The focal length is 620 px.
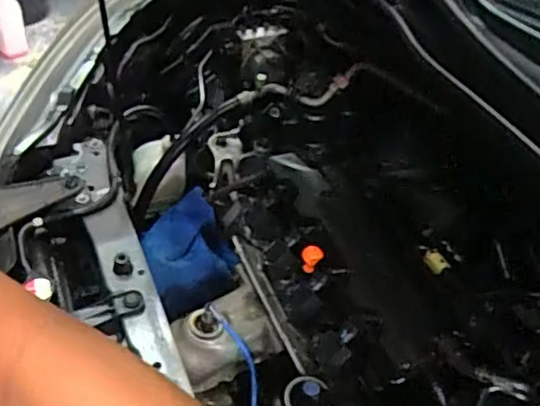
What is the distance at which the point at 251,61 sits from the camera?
47.28 inches

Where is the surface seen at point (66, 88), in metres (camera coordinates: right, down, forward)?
(-0.318, -0.180, 0.952)

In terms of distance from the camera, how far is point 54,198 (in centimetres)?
86.3

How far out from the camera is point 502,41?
903mm

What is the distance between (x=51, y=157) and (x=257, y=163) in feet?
1.232

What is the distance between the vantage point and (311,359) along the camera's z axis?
85.4 cm

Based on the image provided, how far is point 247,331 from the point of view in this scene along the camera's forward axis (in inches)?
36.67

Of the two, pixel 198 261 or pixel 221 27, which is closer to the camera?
pixel 198 261

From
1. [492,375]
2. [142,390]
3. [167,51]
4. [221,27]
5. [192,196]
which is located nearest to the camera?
[142,390]

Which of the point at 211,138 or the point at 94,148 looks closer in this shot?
the point at 94,148

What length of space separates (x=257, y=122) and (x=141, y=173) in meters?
0.242

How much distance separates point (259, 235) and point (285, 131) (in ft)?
0.829

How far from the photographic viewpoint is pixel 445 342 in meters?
0.787

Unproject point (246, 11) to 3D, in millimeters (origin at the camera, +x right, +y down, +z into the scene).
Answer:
(-43, -353, 1145)

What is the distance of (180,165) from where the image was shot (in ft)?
3.874

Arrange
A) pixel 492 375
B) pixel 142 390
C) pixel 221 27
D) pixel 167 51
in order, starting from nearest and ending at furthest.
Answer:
pixel 142 390 < pixel 492 375 < pixel 221 27 < pixel 167 51

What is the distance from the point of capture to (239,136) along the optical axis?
1208 millimetres

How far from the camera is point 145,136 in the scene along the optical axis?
1.142m

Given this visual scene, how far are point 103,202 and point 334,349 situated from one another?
382 mm

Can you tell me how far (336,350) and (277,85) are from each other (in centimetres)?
51.9

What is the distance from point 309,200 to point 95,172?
34.2cm

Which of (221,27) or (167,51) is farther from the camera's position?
(167,51)

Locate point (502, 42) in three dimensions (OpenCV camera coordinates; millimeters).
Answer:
(330, -227, 904)
